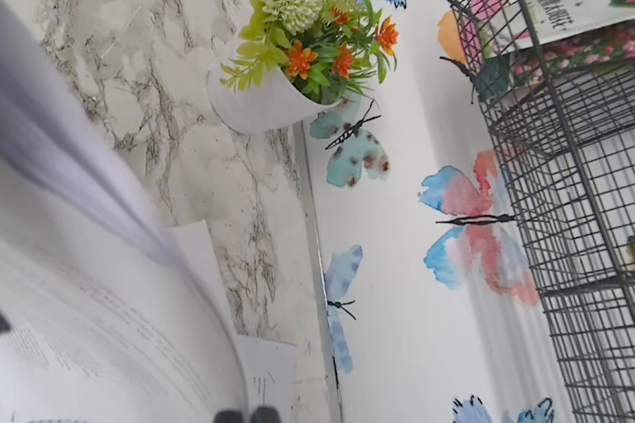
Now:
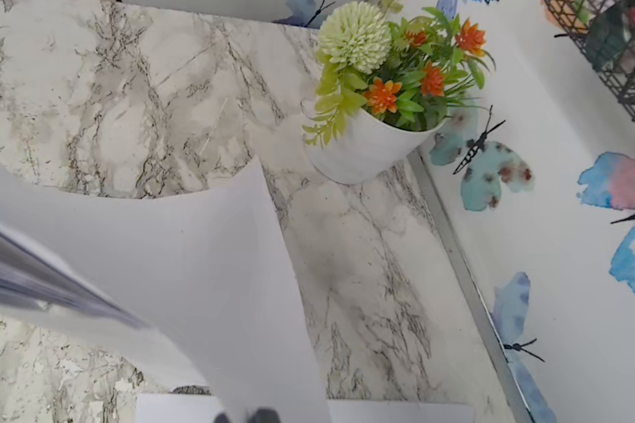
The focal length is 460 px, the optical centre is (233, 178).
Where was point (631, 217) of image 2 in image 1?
[451, 221]
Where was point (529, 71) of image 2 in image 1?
[411, 79]
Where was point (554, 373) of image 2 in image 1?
[360, 329]
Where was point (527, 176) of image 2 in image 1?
[384, 167]
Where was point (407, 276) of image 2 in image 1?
[270, 228]
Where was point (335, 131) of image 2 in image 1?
[251, 79]
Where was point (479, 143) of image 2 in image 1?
[354, 128]
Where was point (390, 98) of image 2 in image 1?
[305, 64]
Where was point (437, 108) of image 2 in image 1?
[338, 87]
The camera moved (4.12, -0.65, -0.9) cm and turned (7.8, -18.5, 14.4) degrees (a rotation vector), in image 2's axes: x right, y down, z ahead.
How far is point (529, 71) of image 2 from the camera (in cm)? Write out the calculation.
Same point in image 1: (411, 79)
Lens distortion: small, but non-square pixels can throw off triangulation
Depth ≈ 46.8 cm
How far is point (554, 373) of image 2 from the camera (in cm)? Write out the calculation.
Same point in image 1: (360, 329)
Lens distortion: small, but non-square pixels can throw off triangulation
Depth ≈ 43.5 cm
